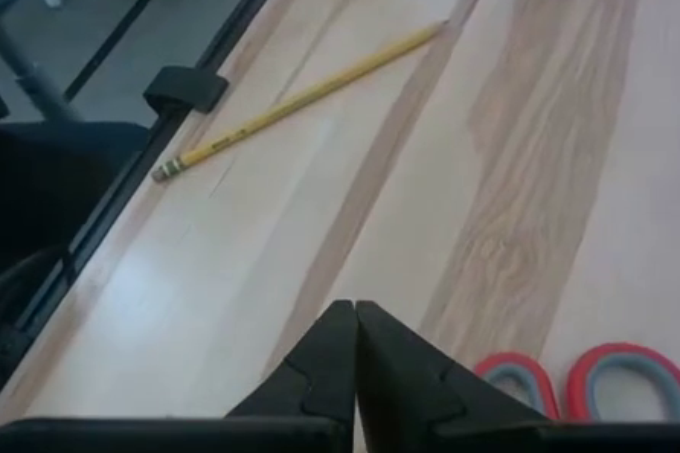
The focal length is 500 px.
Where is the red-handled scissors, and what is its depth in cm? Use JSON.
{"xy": [587, 383], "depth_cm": 17.2}
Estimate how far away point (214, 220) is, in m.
0.269
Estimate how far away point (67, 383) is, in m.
0.251
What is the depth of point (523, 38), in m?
0.259
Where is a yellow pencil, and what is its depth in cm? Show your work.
Location: (305, 101)
Edges: (153, 178), (441, 27)
Apparent span = √((441 - 153)² + (178 - 27)²) = 325 px
Physical span ≈ 18.8 cm
Depth = focal length · physical span / apparent span = 500 · 18.8 / 325 = 28.9 cm
